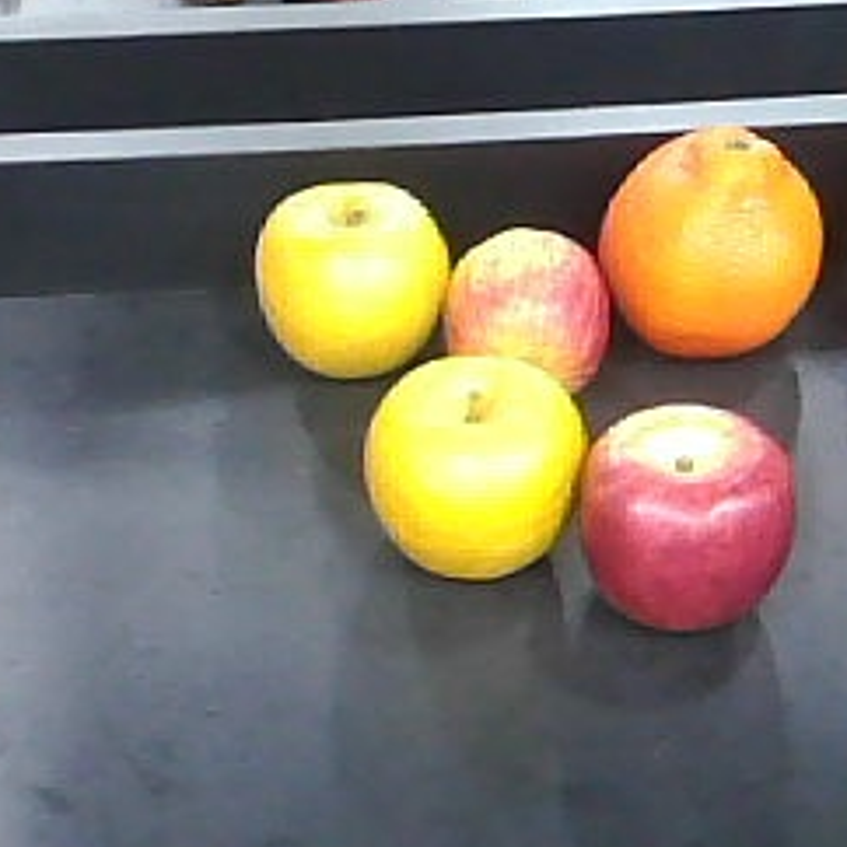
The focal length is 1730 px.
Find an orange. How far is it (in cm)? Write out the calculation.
Location: (708, 250)
Edges: (710, 127), (710, 355)
Apparent span = 355 - 127 = 228 px
True span ~ 9.1 cm
Distance from the camera = focal length * true span / apparent span = 1730 * 9.1 / 228 = 69.0 cm
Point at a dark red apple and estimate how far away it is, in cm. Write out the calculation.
Location: (684, 484)
Edges: (689, 404), (689, 628)
Apparent span = 628 - 404 = 224 px
True span ~ 8.0 cm
Distance from the camera = focal length * true span / apparent span = 1730 * 8.0 / 224 = 61.8 cm
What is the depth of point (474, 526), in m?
0.61
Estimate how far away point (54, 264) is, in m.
0.77
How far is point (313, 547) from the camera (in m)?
0.66
